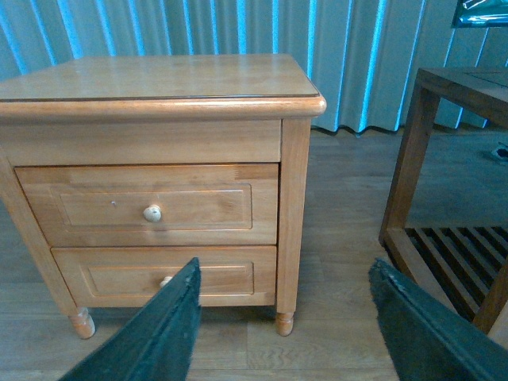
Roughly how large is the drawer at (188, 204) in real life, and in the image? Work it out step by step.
Physical size ≈ 37.0 cm
Opposite edges: (31, 207), (277, 203)
Size in pixels = √((277 − 31)² + (207 − 203)²) = 246 px
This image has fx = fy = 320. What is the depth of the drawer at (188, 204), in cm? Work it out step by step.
Depth = focal length × physical size / size in pixels = 320 × 37.0 / 246 = 48.1 cm
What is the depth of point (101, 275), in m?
0.552
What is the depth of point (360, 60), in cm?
148.1
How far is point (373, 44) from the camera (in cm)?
143.1
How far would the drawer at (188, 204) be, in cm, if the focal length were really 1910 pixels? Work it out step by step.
Depth = focal length × physical size / size in pixels = 1910 × 37.0 / 246 = 287.3 cm
